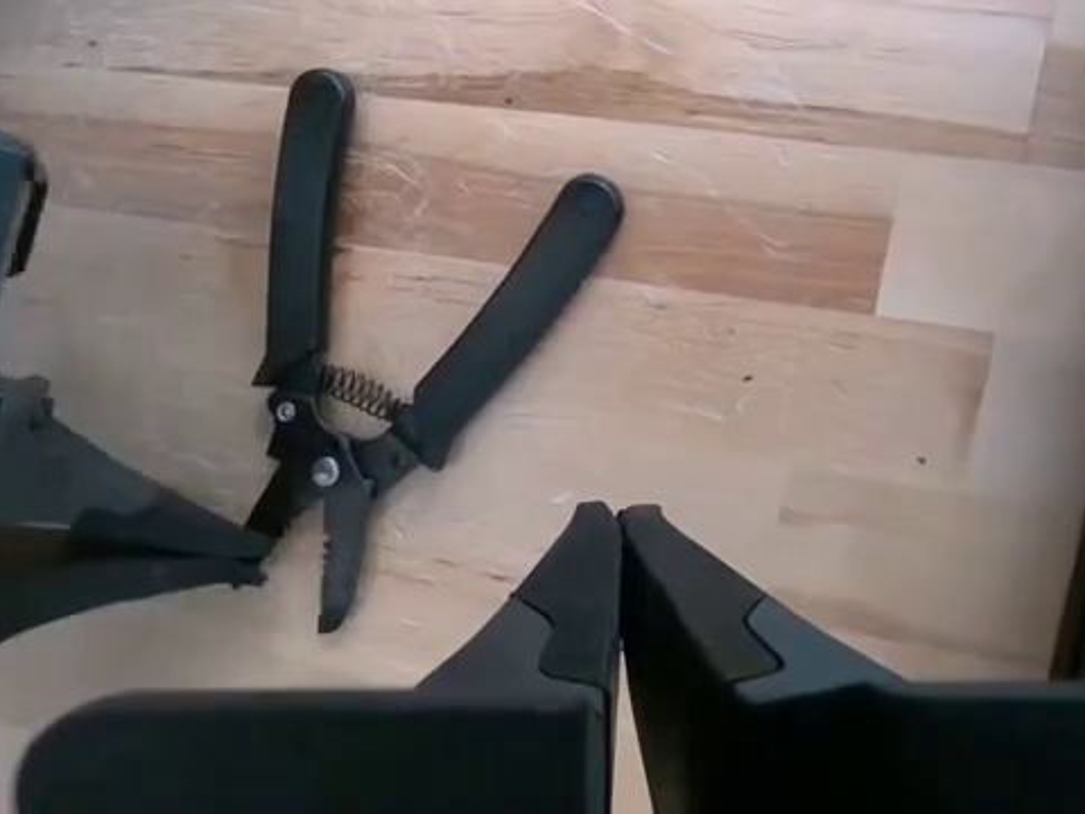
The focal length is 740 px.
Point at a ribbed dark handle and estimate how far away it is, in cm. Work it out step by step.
Pixel: (466, 376)
Edges: (416, 449), (612, 184)
Span in the image = √((612 − 416)² + (449 − 184)²) = 330 px
Actual span ≈ 9.4 cm
Depth = focal length × actual span ÷ span in the image = 740 × 9.4 ÷ 330 = 21.1 cm
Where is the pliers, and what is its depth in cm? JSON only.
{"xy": [342, 471], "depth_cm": 21.9}
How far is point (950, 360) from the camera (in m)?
0.20
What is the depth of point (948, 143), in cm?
19.3
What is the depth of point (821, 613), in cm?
20.7
